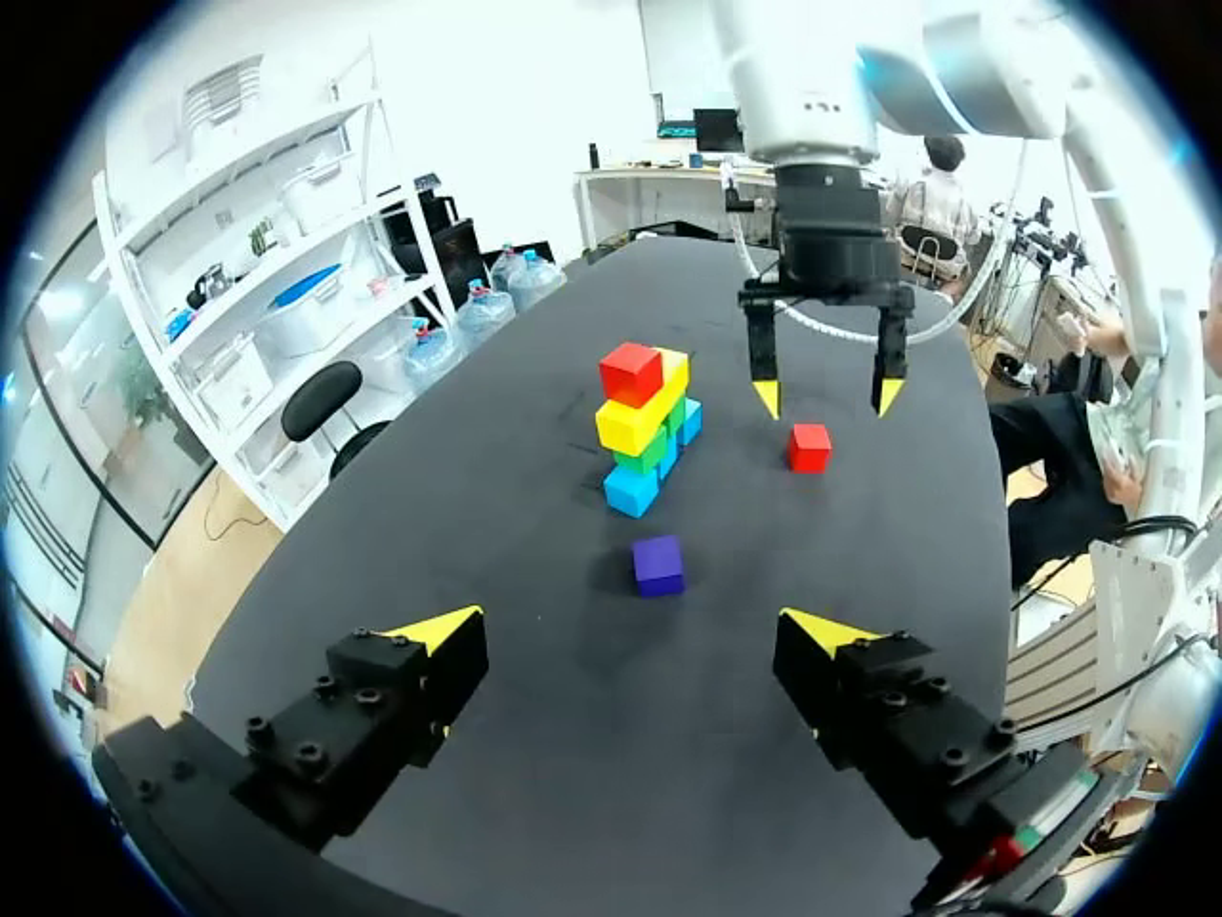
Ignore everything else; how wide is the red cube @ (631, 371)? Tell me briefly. Just about 4.1 cm.
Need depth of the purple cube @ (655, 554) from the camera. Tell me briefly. Around 26.0 cm.
